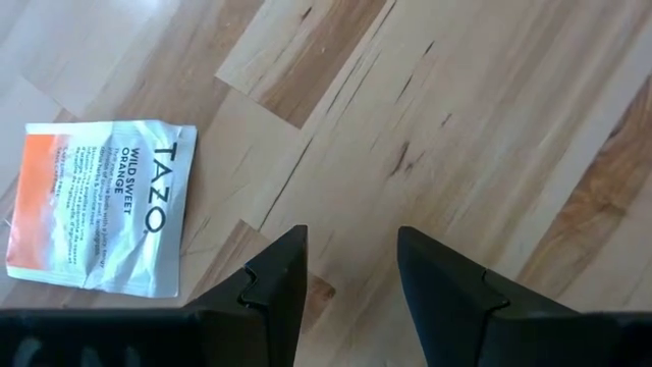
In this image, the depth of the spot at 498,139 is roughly 0.110 m.
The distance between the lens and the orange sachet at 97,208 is 0.127 m.
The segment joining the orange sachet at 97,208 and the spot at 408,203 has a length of 0.118 m.
